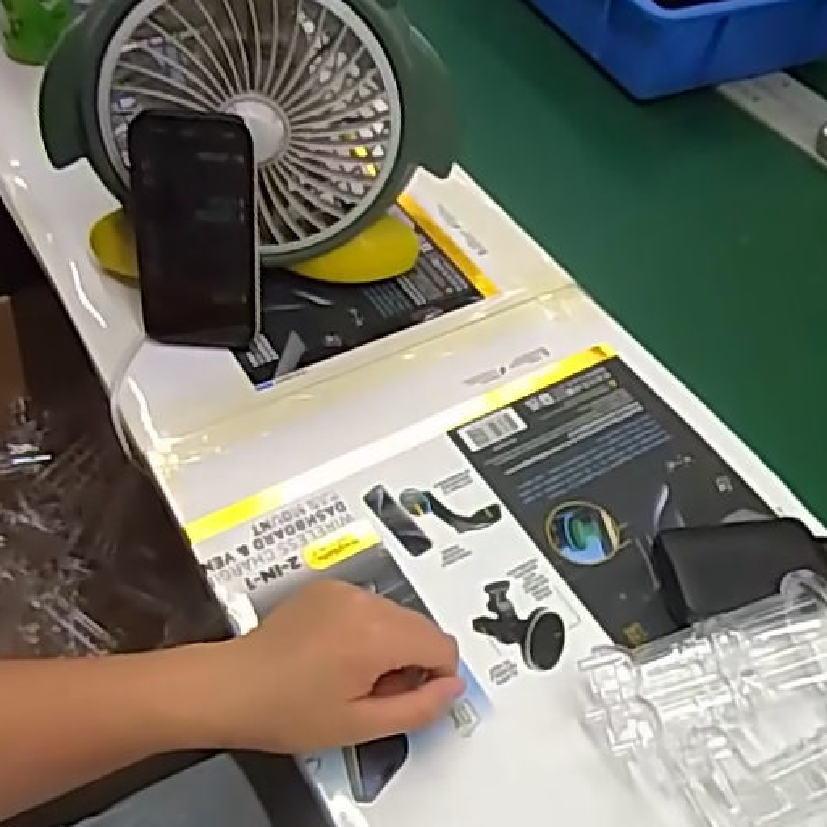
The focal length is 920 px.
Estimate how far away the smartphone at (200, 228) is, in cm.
58.3
